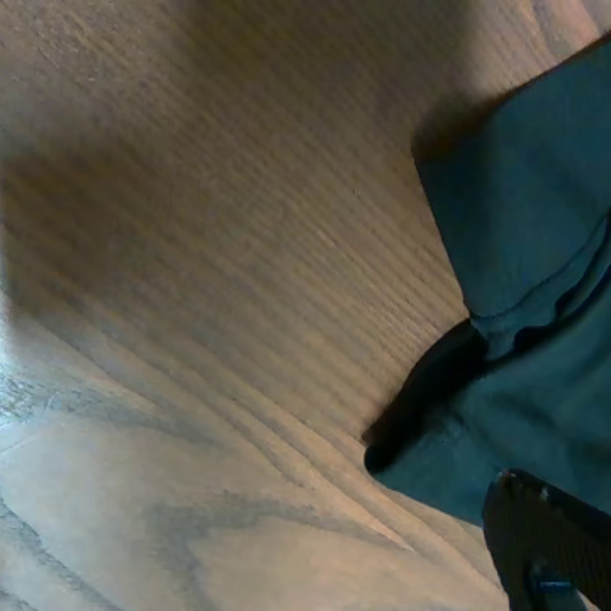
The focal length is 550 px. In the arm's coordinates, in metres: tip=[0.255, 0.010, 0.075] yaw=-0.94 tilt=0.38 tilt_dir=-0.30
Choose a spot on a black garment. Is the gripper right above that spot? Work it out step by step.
Black garment: pixel (594, 384)
Where the gripper would land: (140, 351)
Error right in the picture ~ 0.185 m
Error up in the picture ~ -0.026 m
Picture right, in the arm's axes = (cos(yaw), sin(yaw)) = (cos(-0.94), sin(-0.94)) = (0.590, -0.808)
Picture up, in the arm's axes = (-sin(yaw), cos(yaw)) = (0.808, 0.590)
Move = error right * picture right + error up * picture up = 0.185 * (0.590, -0.808) + (-0.026) * (0.808, 0.590) = (0.088, -0.165) m
Target = tip + move = (0.255, 0.010) + (0.088, -0.165) = (0.343, -0.155) m
Distance to move = sqrt(0.088**2 + (-0.165)**2) = 0.187 m
Lined up (within 0.02 m)? 0.187 >= 0.02, so no
